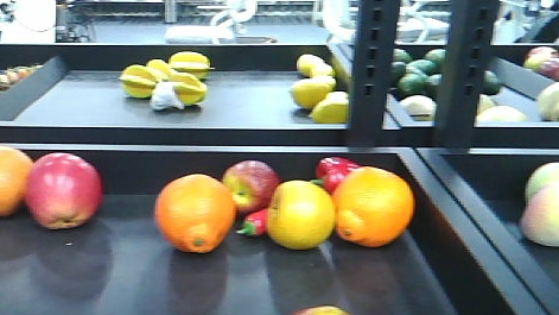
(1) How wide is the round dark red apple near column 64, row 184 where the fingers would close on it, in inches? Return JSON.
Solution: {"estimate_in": 3.7}
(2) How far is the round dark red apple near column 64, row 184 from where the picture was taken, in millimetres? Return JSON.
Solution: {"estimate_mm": 736}
